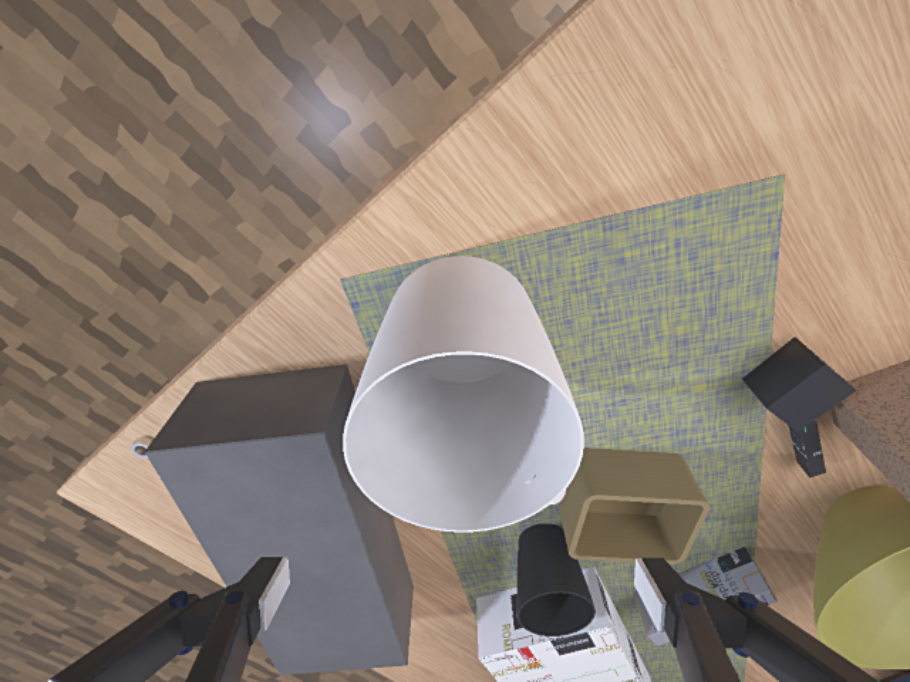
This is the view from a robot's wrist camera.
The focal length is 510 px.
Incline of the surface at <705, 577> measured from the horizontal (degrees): 90
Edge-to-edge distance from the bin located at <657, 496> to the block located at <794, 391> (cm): 7
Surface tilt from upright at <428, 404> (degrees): 5
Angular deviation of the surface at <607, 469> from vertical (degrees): 0
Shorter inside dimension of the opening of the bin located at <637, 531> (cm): 6
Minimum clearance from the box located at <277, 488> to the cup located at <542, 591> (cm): 8
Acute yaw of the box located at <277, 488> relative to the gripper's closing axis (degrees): 82
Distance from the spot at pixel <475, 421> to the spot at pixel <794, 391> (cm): 18
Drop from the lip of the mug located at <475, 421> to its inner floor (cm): 11
